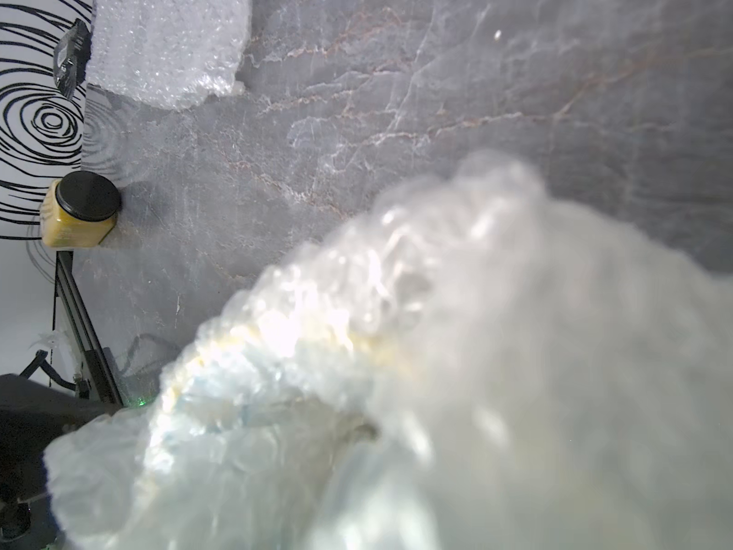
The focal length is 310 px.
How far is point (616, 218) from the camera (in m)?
0.08
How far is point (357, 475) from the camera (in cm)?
6.4
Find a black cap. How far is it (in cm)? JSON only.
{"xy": [87, 195], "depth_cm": 28.5}
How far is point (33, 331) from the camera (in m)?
0.51
